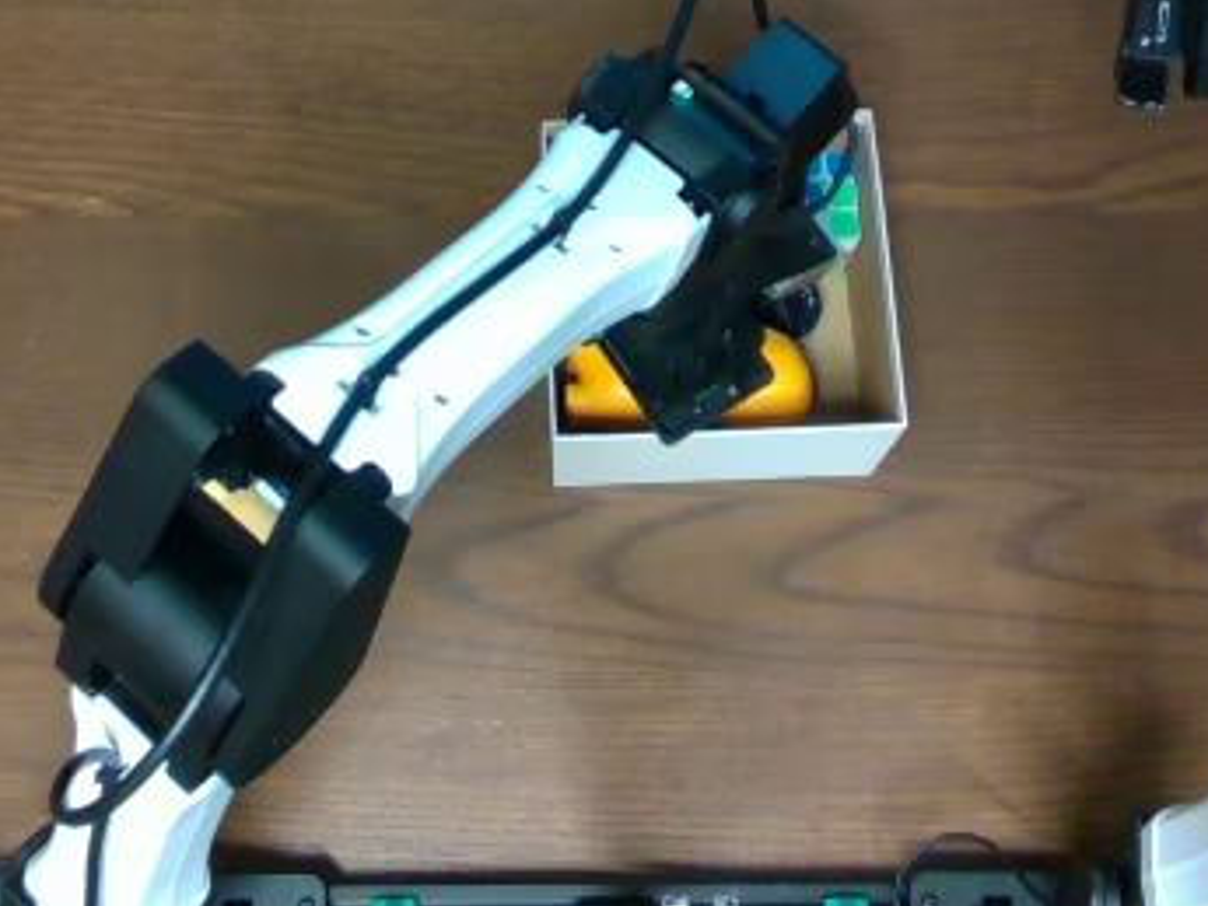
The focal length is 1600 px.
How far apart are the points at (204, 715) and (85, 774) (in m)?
0.110
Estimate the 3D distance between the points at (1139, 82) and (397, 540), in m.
0.396
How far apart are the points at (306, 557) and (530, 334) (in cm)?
11.0
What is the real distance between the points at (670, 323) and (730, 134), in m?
0.146
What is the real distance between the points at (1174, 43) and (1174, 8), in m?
0.015
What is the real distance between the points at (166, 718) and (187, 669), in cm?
2.3
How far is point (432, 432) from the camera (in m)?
0.491
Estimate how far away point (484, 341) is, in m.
0.514
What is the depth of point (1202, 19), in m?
0.643
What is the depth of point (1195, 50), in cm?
64.4
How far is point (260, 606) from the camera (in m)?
0.472
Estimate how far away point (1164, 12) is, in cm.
66.4
